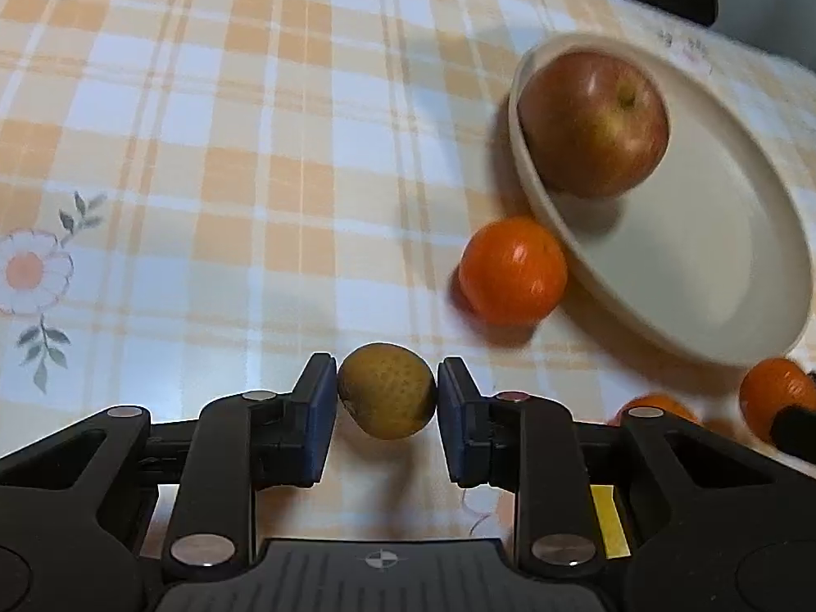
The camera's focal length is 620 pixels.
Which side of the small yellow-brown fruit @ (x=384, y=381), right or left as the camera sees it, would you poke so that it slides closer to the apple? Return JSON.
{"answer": "left"}
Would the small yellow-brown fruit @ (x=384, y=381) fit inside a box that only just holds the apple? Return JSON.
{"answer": "yes"}
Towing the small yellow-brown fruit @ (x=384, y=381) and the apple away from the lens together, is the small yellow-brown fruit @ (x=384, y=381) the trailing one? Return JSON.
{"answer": "yes"}
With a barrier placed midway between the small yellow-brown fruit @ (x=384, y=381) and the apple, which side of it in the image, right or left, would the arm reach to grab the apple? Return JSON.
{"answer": "right"}
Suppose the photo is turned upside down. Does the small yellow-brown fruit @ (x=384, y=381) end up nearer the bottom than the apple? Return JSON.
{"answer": "no"}
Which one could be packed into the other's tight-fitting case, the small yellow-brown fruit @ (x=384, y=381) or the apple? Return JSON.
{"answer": "the small yellow-brown fruit"}
